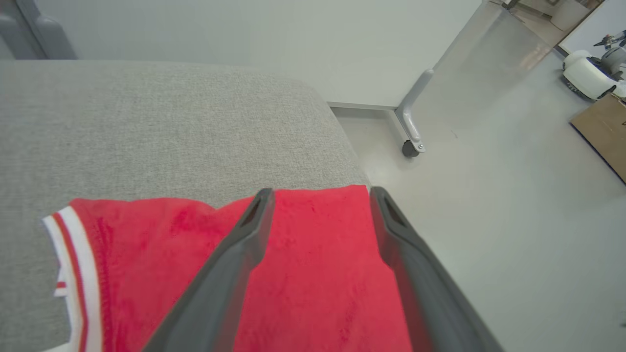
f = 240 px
The picture puts pixel (59, 187) at a depth of 17 cm.
The picture puts pixel (210, 169) at a depth of 21 cm.
The picture puts pixel (307, 296) at a depth of 16 cm.
The picture puts pixel (419, 179) at a depth of 79 cm.
The picture puts pixel (308, 280) at a depth of 16 cm.
